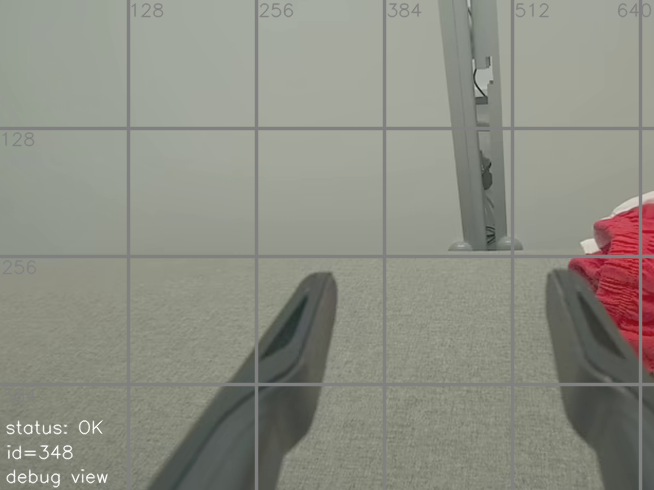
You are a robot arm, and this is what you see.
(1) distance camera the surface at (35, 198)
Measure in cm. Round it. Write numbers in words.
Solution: Ninety-nine centimetres.
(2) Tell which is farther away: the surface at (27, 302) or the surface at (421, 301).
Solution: The surface at (27, 302).
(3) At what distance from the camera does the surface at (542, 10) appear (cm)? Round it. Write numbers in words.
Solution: Sixty centimetres.
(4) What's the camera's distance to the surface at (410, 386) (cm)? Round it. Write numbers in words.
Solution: Thirty centimetres.
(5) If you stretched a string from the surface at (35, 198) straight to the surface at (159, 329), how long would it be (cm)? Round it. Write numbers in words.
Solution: Sixty-seven centimetres.
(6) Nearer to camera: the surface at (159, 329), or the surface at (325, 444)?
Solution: The surface at (325, 444).
